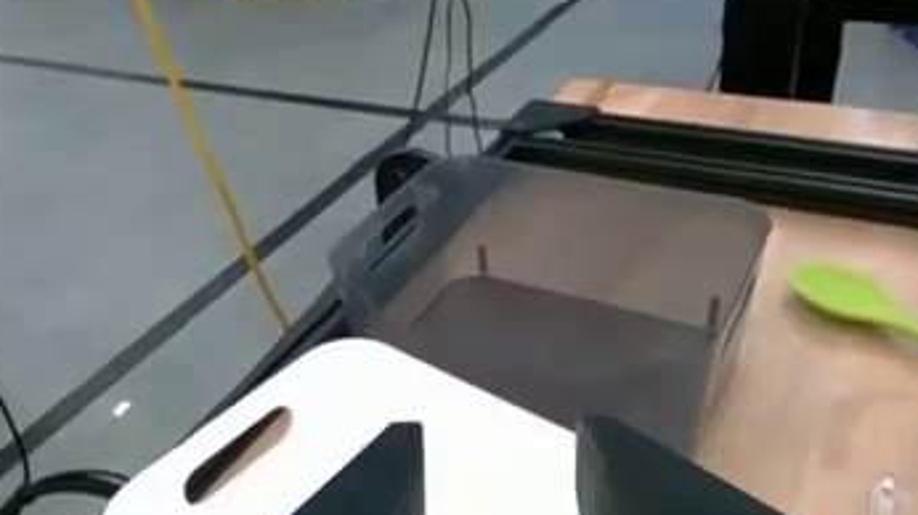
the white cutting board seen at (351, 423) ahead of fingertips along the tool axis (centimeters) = 25
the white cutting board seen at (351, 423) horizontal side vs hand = left
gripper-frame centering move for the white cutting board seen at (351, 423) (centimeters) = 4 to the left / 13 down
